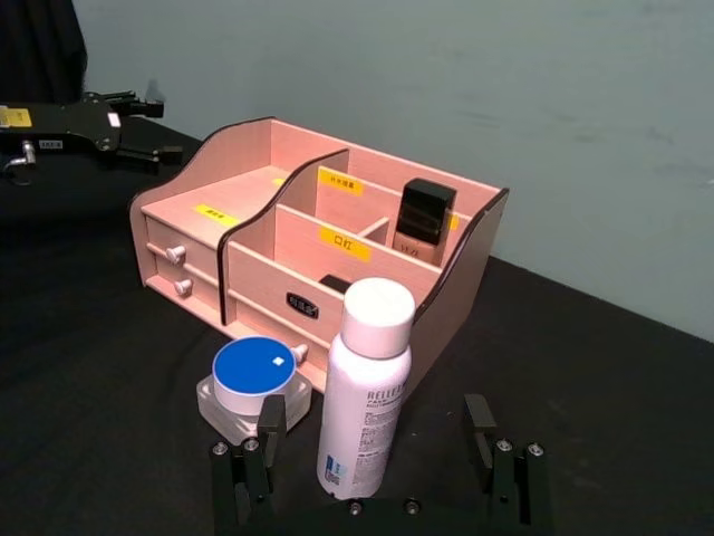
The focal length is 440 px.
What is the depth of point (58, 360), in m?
0.34
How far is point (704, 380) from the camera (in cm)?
41.1
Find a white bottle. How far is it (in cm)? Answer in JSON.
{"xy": [370, 354], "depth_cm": 21.0}
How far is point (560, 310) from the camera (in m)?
0.48
